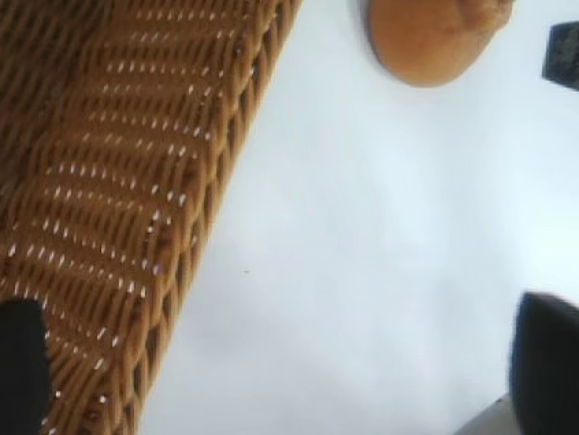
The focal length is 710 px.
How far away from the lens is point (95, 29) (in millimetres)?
280

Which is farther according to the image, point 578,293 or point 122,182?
point 578,293

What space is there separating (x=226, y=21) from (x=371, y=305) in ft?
0.795

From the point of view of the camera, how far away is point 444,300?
0.492 metres

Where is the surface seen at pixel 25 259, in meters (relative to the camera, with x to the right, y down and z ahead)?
(-0.094, 0.015, 0.253)

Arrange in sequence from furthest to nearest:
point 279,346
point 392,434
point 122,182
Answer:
point 392,434, point 279,346, point 122,182

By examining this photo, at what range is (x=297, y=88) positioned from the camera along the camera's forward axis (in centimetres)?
37.8

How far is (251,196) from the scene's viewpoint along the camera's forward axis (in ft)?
1.194

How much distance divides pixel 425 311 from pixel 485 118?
0.474ft

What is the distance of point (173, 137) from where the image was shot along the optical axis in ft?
0.778

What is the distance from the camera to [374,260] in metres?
0.436

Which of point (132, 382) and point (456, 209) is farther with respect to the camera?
point (456, 209)

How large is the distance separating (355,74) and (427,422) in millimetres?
248

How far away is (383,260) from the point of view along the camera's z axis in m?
0.443

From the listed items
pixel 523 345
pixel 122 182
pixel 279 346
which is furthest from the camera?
pixel 279 346

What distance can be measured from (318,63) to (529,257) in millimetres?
278

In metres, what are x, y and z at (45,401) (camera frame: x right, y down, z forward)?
(-0.039, 0.030, 0.115)

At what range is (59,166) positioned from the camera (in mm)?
262

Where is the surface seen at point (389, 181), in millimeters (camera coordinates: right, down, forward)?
(62, -23, 438)

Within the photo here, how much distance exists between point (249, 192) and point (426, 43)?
0.134m

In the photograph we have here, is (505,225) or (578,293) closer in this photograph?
(505,225)

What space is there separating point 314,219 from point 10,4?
197 mm

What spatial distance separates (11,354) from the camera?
0.102 metres
